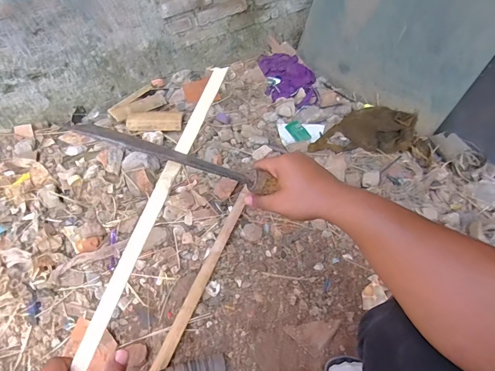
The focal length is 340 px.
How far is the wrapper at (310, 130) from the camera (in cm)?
118.3
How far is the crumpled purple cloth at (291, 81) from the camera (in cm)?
137.0
